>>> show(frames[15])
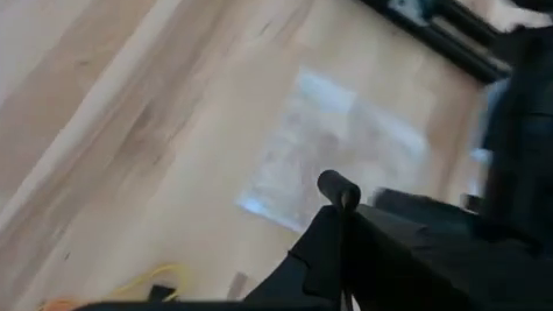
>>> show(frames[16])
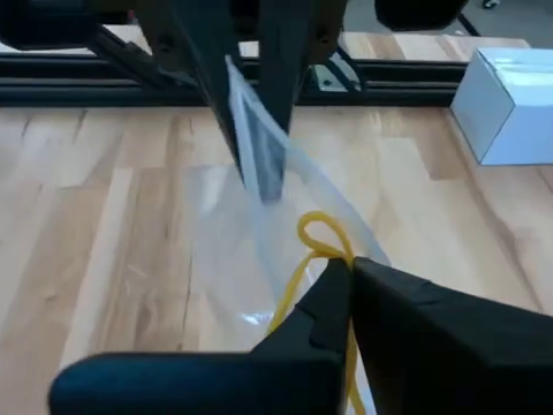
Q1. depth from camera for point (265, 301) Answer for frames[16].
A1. approx. 28.3 centimetres

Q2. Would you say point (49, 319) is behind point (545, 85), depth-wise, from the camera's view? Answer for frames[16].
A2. no

